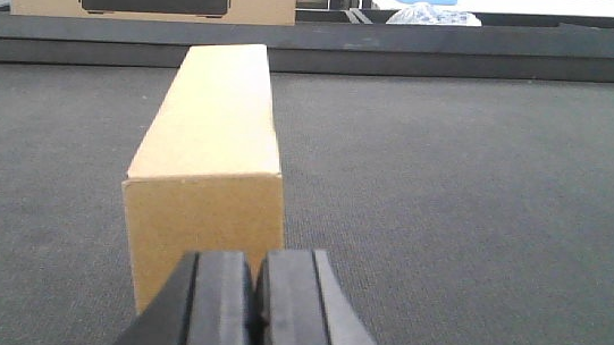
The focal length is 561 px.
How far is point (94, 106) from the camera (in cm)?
73.0
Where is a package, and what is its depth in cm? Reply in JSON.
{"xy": [208, 164], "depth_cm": 18.6}
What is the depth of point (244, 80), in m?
0.294
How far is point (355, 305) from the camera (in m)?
0.363
